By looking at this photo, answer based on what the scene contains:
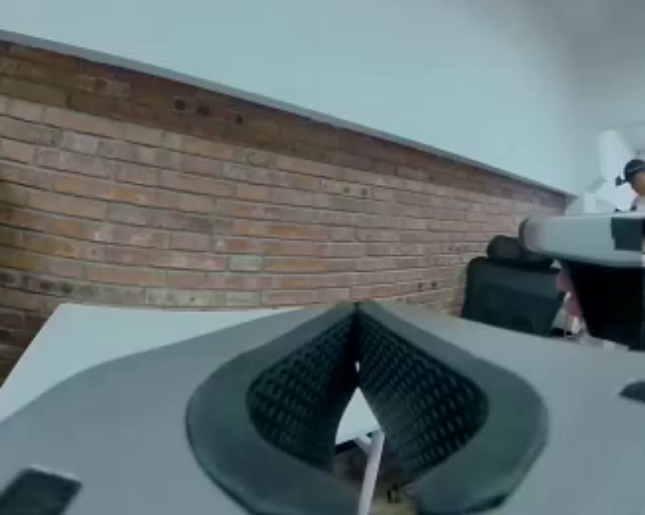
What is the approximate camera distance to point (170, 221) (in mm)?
838

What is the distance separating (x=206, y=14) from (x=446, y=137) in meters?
1.033

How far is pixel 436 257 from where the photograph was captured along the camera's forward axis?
1424 mm

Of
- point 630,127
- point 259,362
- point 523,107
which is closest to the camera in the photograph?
point 259,362

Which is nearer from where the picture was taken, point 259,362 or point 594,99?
point 259,362

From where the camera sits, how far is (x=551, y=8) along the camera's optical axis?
1542mm

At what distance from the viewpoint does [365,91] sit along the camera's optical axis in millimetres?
896

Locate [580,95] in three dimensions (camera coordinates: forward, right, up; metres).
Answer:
(2.065, 2.679, 1.497)

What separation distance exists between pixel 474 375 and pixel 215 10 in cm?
93.2

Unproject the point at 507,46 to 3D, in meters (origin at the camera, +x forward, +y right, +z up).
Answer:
(1.300, 1.157, 1.251)

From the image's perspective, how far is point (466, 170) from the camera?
143.9cm

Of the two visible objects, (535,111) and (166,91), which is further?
(535,111)

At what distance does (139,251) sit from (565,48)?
11.843ft

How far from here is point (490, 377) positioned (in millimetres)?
71

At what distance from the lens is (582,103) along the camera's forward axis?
208.1 cm

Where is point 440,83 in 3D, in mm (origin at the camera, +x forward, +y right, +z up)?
(1062, 513, 733)

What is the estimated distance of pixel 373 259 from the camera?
1.226 metres

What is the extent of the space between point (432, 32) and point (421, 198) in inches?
30.51

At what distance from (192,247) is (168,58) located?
1.760 feet

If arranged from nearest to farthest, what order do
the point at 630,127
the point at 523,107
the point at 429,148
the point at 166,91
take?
the point at 166,91, the point at 429,148, the point at 523,107, the point at 630,127

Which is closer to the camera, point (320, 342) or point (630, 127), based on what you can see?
point (320, 342)

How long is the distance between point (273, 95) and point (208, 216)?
410 millimetres

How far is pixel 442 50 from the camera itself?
103.4cm
